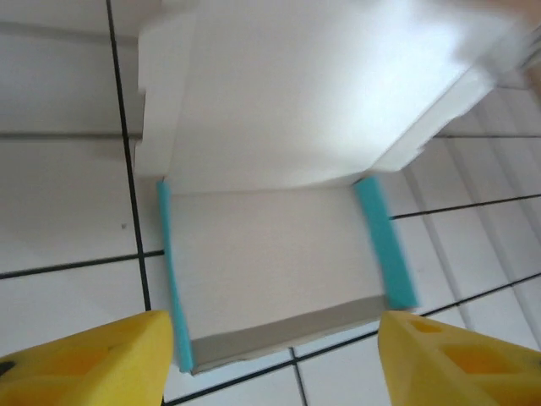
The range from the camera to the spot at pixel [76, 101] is 27cm.
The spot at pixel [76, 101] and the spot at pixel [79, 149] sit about 4cm from each other.
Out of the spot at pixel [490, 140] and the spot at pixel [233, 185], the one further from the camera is the spot at pixel [490, 140].
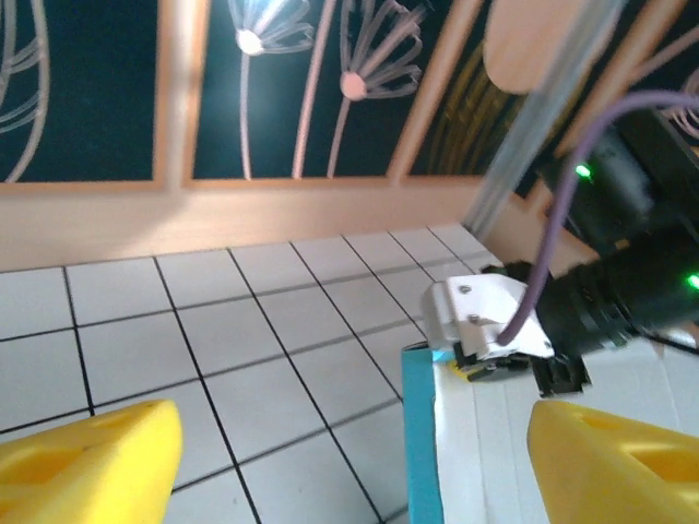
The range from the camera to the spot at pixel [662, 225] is 25cm.
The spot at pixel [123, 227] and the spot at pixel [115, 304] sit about 9cm from each other.
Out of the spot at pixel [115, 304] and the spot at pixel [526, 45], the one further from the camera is the spot at pixel [526, 45].
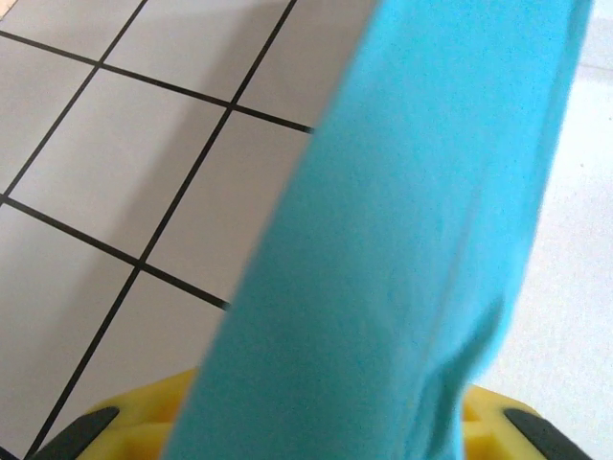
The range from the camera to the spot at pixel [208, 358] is 16cm.
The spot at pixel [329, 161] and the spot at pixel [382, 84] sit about 5cm from each other.
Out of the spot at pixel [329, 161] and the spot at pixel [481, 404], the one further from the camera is the spot at pixel [329, 161].
